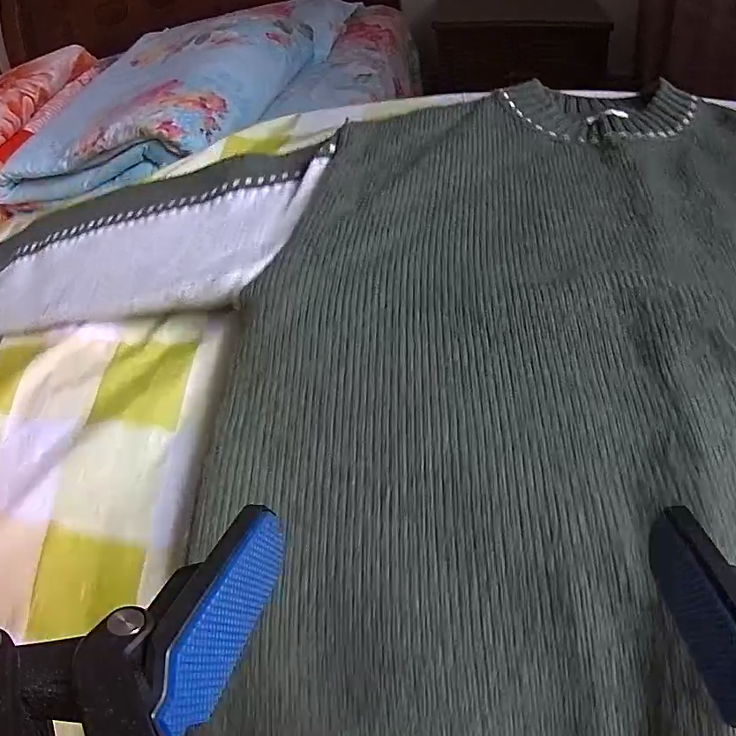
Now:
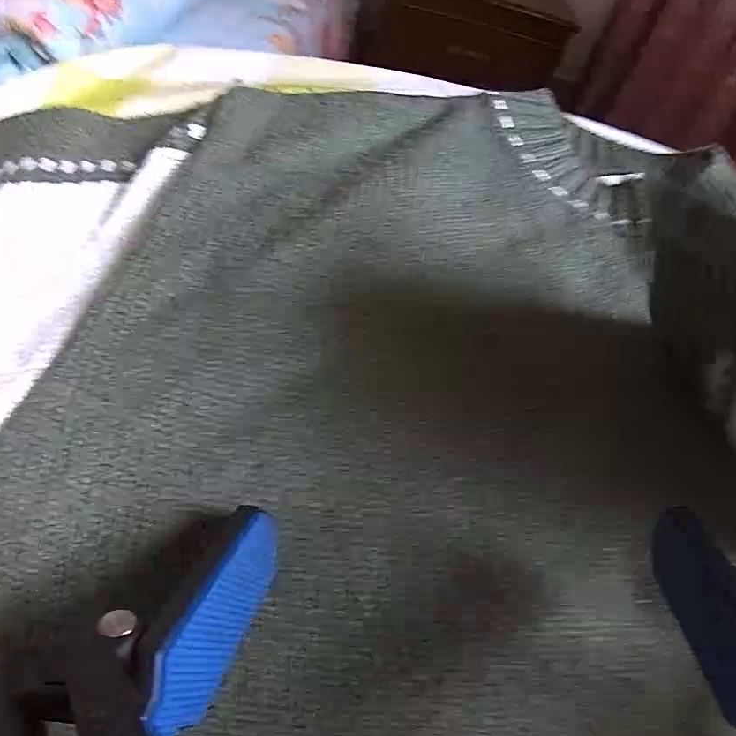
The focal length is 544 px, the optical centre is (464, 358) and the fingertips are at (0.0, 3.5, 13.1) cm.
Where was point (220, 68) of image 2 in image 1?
[330, 118]
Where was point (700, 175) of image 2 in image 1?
[655, 101]
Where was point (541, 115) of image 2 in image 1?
[535, 95]
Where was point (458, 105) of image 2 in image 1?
[480, 104]
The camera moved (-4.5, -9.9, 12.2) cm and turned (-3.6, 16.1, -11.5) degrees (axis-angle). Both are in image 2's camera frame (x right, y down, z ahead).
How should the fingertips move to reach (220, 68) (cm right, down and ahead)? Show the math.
In image 1: (330, 118)
Lens distortion: too large to triangulate
Depth ≈ 22.2 cm
Right of the camera ≈ -12.1 cm
Down from the camera ≈ -14.4 cm
Offset = (right, down, depth) - fingertips = (-12.1, -14.4, 22.2) - (0.0, 3.5, 13.1) = (-12.1, -17.9, 9.1) cm
Would closing now pinch that exact spot? no
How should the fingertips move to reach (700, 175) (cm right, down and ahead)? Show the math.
In image 1: (655, 101)
Lens distortion: too large to triangulate
Depth ≈ 24.3 cm
Right of the camera ≈ 11.8 cm
Down from the camera ≈ -9.2 cm
Offset = (right, down, depth) - fingertips = (11.8, -9.2, 24.3) - (0.0, 3.5, 13.1) = (11.8, -12.7, 11.2) cm
Would closing now pinch that exact spot? no
